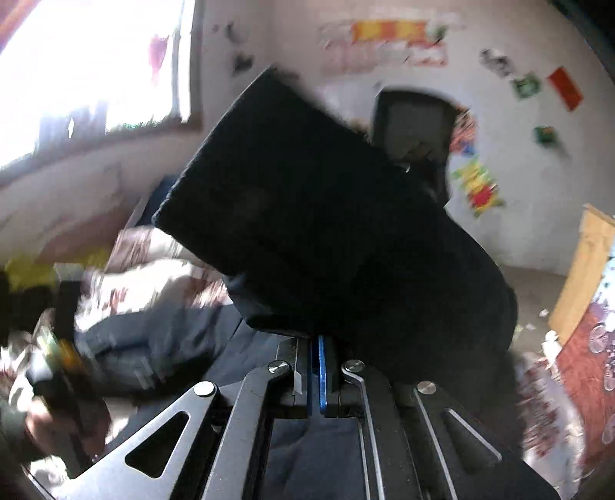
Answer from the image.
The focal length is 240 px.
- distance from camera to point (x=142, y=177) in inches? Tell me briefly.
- Seen from the camera, point (x=142, y=177) lies at a depth of 32.1 inches.
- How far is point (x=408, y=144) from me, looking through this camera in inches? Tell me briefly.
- From where the picture was taken, point (x=408, y=144) is about 29.5 inches away.
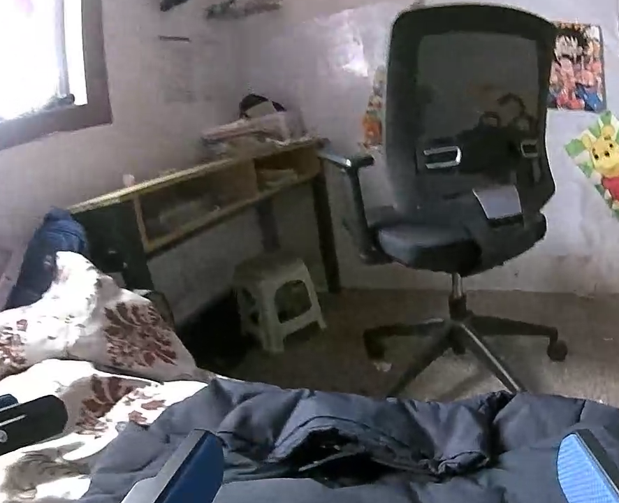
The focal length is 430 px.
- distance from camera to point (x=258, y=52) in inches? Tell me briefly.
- Seen from the camera, point (x=258, y=52) lies at a depth of 73.9 inches.
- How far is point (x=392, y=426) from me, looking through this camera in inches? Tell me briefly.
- From where the picture was taken, point (x=392, y=426) is about 14.0 inches away.
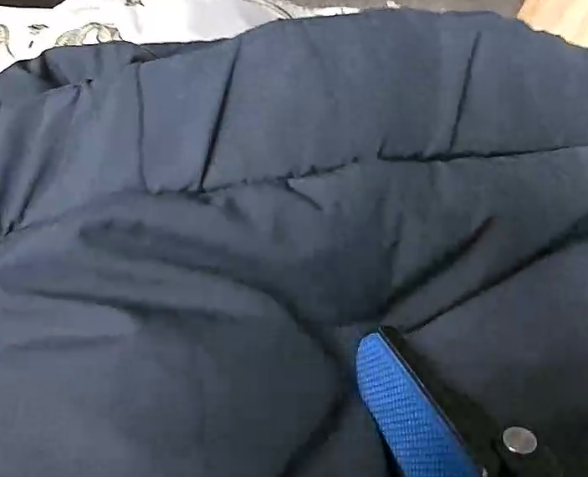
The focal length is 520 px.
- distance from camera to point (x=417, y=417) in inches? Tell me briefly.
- Seen from the camera, point (x=417, y=417) lies at a depth of 3.6 inches.
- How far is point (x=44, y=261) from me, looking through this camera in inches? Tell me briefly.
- From where the picture was taken, point (x=44, y=261) is about 4.1 inches away.
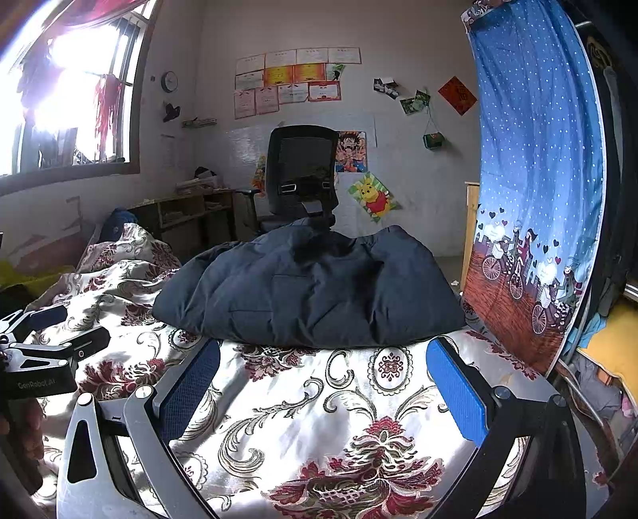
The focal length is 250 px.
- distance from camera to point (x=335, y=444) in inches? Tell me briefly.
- Seen from the camera, point (x=335, y=444) lies at a depth of 8.9 inches.
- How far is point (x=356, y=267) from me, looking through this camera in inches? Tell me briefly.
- From where the picture was taken, point (x=356, y=267) is about 15.3 inches away.
